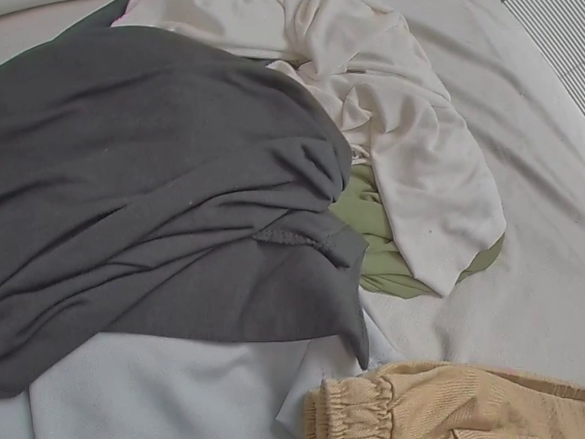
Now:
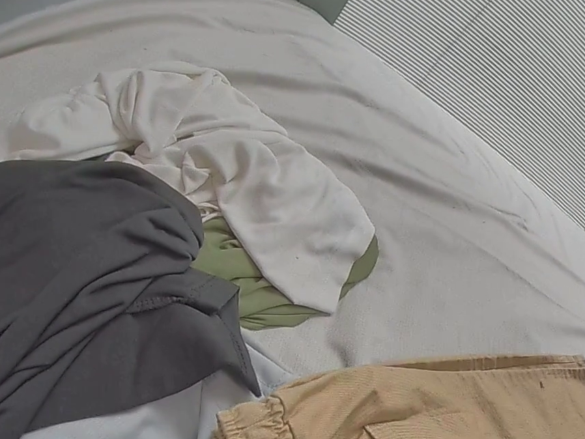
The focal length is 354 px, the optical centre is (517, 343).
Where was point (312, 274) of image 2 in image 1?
[439, 252]
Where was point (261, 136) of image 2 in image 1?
[429, 97]
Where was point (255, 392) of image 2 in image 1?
[362, 364]
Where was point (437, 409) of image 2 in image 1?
[518, 428]
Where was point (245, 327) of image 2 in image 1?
[362, 287]
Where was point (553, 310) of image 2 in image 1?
out of view
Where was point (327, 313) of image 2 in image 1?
[439, 295]
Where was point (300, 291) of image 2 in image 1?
[422, 265]
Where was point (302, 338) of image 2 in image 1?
[410, 314]
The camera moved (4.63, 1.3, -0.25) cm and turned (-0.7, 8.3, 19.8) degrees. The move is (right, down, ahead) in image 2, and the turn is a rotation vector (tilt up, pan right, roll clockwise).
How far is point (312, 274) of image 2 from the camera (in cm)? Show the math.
In image 1: (439, 252)
Lens distortion: too large to triangulate
Estimated depth ~ 26.5 cm
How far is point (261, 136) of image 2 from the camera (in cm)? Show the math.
In image 1: (429, 97)
Lens distortion: too large to triangulate
Estimated depth ~ 23.4 cm
